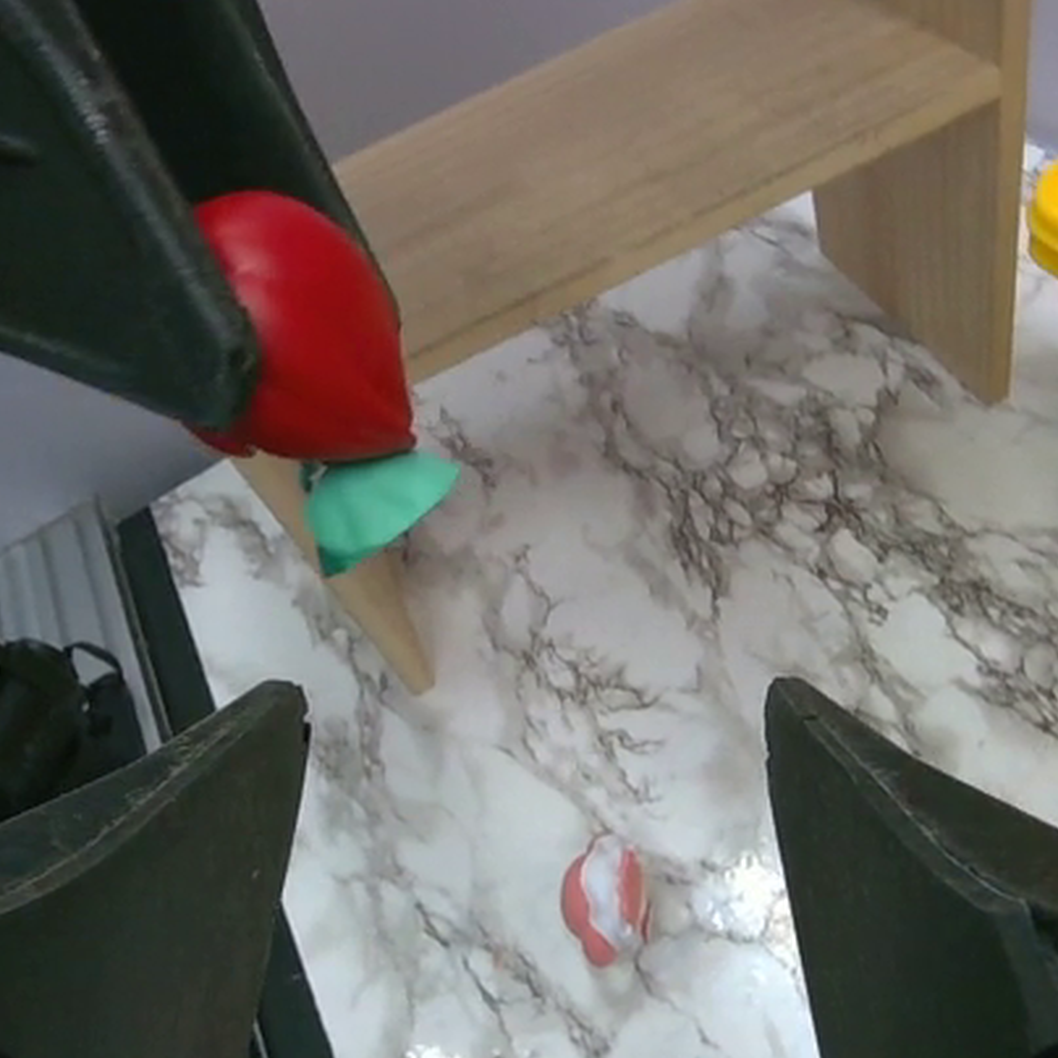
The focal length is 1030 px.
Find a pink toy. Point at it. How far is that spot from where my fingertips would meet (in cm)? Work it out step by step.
Where the fingertips would meet: at (530, 704), depth ≈ 14.9 cm
Pink toy: at (603, 891), depth ≈ 44.4 cm
Forward = object depth − fingertip depth = 44.4 − 14.9 = 29.5 cm
Right of the fingertips ≈ 1.9 cm
Down from the fingertips ≈ 12.0 cm
Total distance = √(forward² + right² + down²) = √(29.5² + 1.9² + 12.0²) = 31.9 cm
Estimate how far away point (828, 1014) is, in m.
0.112
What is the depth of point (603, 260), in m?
0.453
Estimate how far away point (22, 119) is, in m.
0.115
